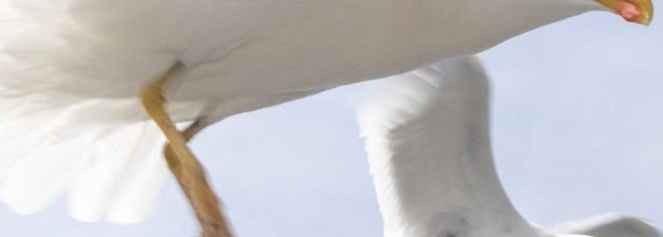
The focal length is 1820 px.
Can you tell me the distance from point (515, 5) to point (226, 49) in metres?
0.82

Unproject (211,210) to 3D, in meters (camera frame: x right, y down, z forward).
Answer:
(-0.32, 0.25, 4.95)

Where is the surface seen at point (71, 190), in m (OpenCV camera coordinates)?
(-0.89, 0.25, 6.32)

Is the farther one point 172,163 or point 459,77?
point 459,77

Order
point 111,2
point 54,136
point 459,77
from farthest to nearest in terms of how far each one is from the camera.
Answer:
point 459,77 → point 54,136 → point 111,2

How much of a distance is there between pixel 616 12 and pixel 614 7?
1 cm

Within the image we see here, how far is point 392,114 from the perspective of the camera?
9.55m

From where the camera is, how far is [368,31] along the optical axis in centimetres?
503

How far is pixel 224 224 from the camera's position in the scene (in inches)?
192

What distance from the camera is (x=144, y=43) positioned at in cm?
509

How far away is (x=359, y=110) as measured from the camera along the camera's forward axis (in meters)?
9.69

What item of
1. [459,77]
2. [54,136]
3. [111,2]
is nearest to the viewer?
[111,2]

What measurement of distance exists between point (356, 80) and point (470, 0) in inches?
19.0

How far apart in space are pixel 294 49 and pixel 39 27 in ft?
2.33

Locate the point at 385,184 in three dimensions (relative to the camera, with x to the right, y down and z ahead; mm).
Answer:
(288, 353, 9778)

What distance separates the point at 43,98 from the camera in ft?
18.2

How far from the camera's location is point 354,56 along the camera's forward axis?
511 centimetres

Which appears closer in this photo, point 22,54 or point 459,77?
point 22,54

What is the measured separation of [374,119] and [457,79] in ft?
1.99

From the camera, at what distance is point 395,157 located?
9.65 metres

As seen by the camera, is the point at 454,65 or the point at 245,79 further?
the point at 454,65

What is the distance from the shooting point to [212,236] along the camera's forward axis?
483 centimetres

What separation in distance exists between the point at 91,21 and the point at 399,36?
2.78 feet
